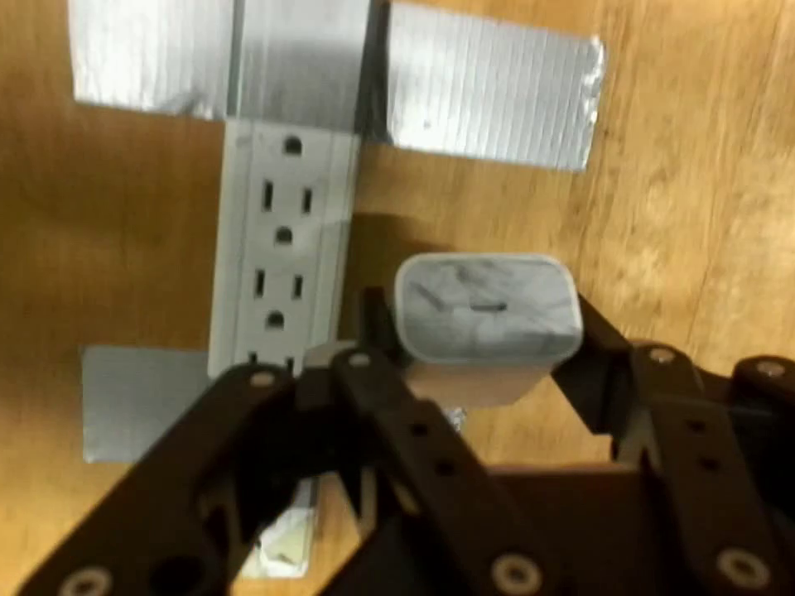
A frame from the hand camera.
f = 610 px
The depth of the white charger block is fourteen centimetres.
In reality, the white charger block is four centimetres wide.
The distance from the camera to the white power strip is twenty centimetres.
